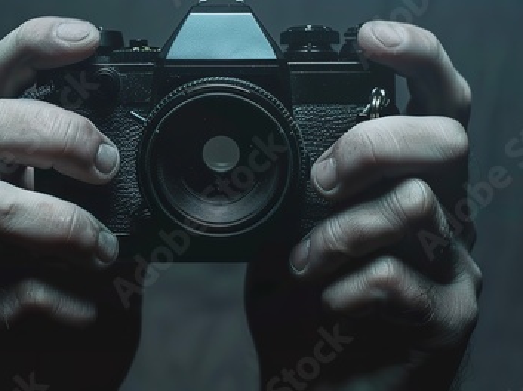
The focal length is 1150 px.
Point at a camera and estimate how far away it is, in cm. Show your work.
Position in the image: (215, 131)
Edge pixels: (34, 184), (393, 77)
Apparent size = √((393 − 34)² + (184 − 77)²) = 375 px
True size ≈ 14.1 cm
Distance from the camera = focal length × true size / apparent size = 1150 × 14.1 / 375 = 43.2 cm
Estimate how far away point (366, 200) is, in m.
0.424
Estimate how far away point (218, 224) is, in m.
0.425
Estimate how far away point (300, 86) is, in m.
0.438
